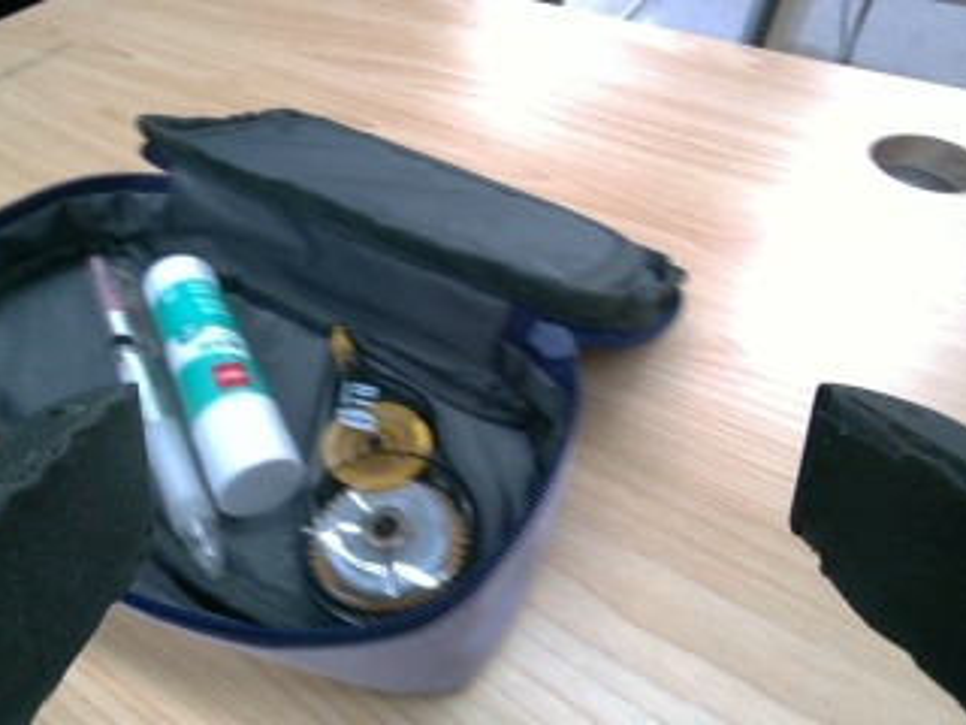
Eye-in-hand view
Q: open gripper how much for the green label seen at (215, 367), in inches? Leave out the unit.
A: 0.9
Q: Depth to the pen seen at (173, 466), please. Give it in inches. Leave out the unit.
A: 7.4
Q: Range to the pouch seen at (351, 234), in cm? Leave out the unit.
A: 21.6
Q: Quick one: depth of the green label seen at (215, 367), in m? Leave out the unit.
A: 0.197
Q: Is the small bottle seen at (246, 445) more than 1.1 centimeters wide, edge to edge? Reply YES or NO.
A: YES
